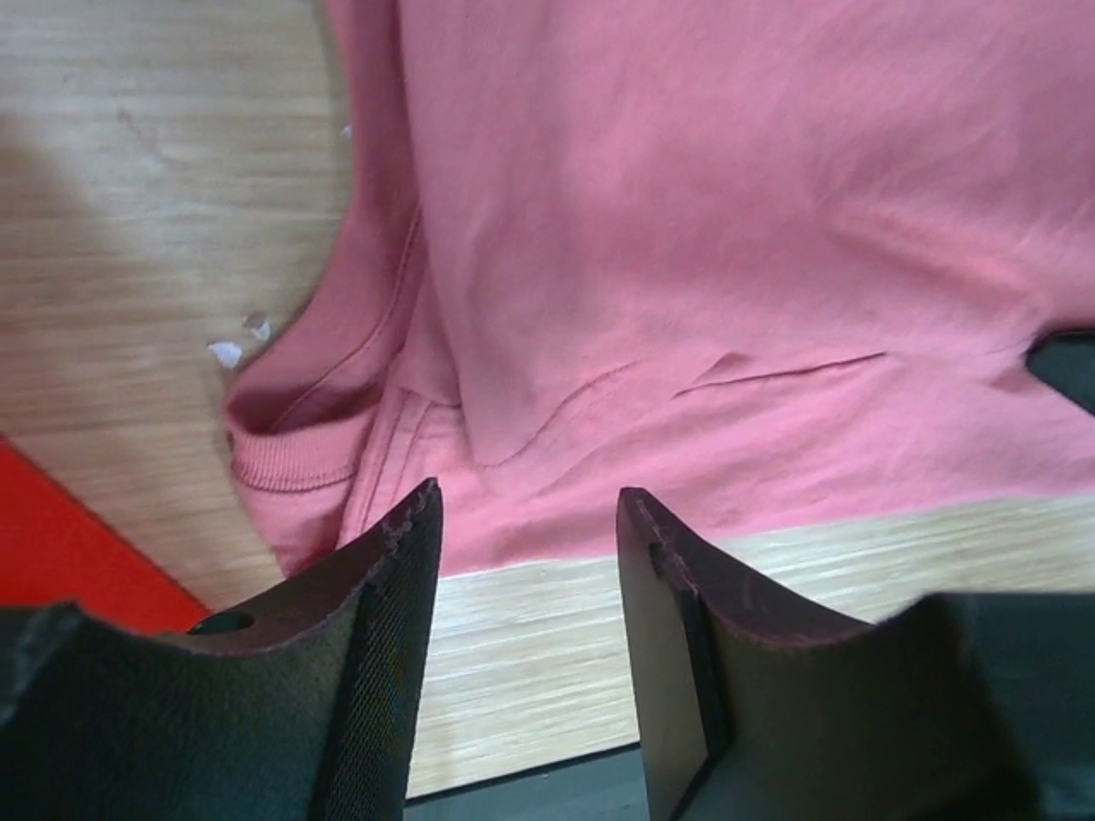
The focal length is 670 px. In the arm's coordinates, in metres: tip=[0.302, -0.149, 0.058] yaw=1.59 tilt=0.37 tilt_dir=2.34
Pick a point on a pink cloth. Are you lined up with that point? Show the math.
Pink cloth: at (736, 257)
Spot straight below the gripper: (503, 420)
Error right in the picture ≈ 0.056 m
Error up in the picture ≈ 0.040 m
Picture right, in the arm's axes = (cos(yaw), sin(yaw)) = (cos(1.59), sin(1.59)) = (-0.019, 1.000)
Picture up, in the arm's axes = (-sin(yaw), cos(yaw)) = (-1.000, -0.019)
Move = error right * picture right + error up * picture up = 0.056 * (-0.019, 1.000) + 0.040 * (-1.000, -0.019) = (-0.041, 0.055) m
Target = tip + move = (0.302, -0.149) + (-0.041, 0.055) = (0.261, -0.094) m
Length of the move = sqrt((-0.041)^2 + 0.055^2) = 0.069 m
Lined up (within 0.02 m)? 0.069 >= 0.02, so no
